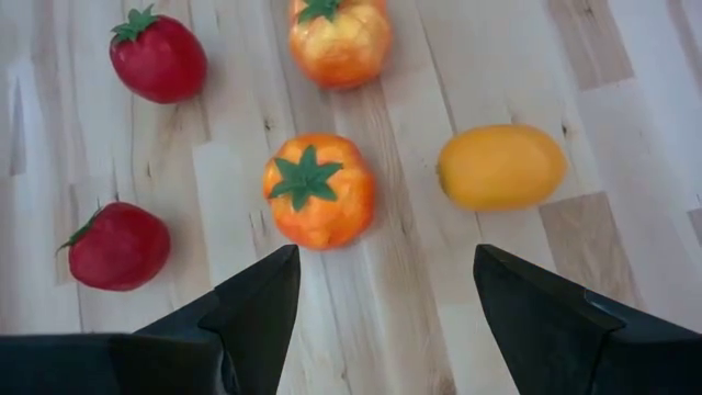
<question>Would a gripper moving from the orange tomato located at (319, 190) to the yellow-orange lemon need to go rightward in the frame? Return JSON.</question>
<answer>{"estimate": "yes"}</answer>
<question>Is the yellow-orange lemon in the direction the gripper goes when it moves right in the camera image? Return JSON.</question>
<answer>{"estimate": "yes"}</answer>
